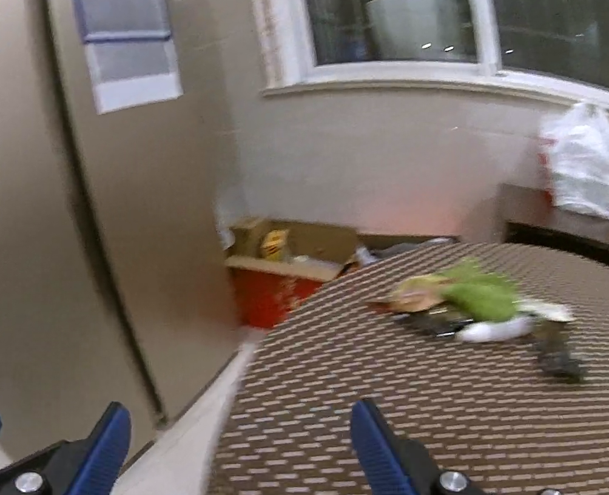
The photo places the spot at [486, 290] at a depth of 0.28 metres.
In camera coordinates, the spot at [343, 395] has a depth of 0.24 metres.
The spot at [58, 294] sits 0.65 metres from the camera.
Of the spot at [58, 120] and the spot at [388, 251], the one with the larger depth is the spot at [388, 251].
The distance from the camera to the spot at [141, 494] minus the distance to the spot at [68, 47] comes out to 0.17 metres.
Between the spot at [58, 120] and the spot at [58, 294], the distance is 0.37 metres.
